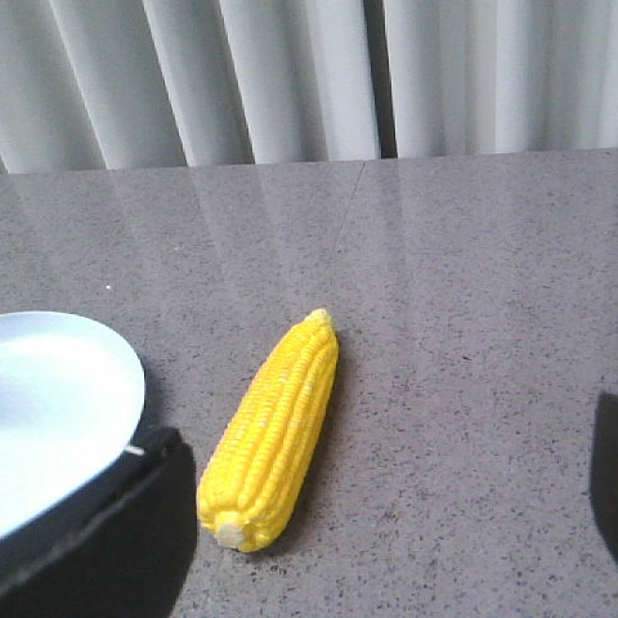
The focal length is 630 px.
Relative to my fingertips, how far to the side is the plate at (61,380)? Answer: Close to 23.6 cm to the left.
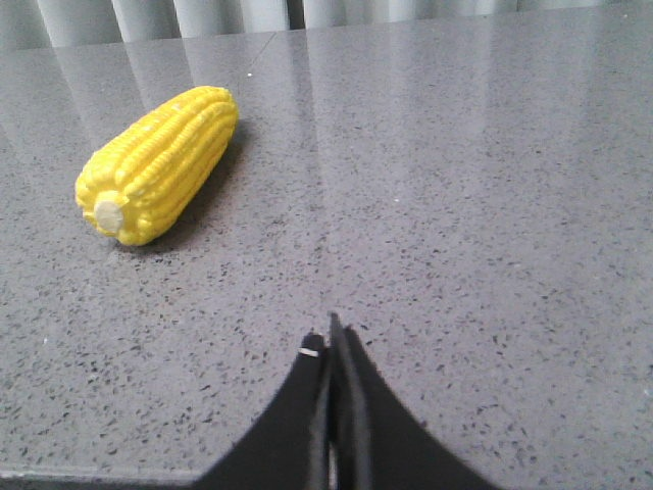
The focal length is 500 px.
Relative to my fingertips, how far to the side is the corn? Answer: Close to 9.1 cm to the left.
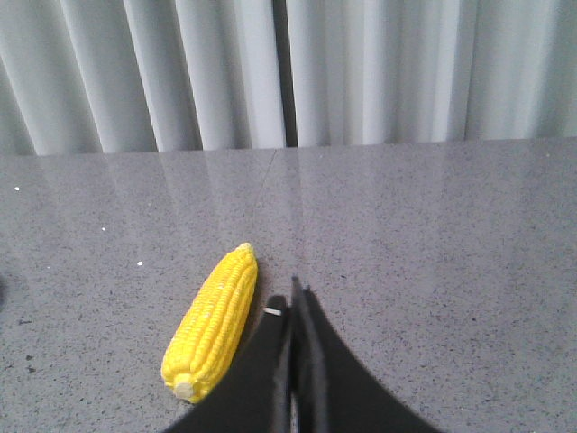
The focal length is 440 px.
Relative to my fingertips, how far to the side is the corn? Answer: Close to 6.6 cm to the left.
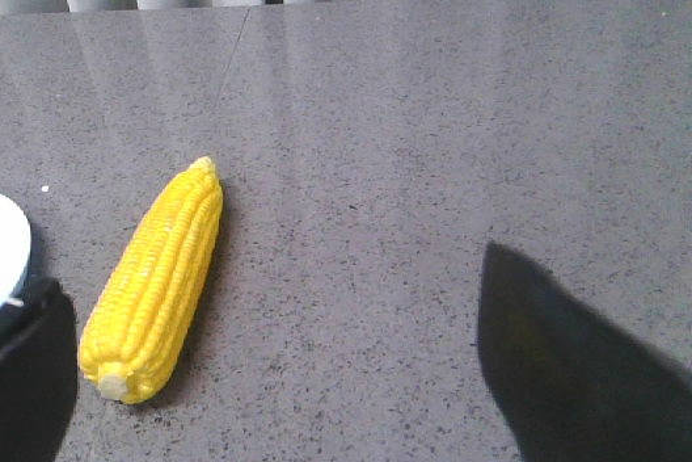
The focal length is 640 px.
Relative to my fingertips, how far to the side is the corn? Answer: Close to 6.7 cm to the left.
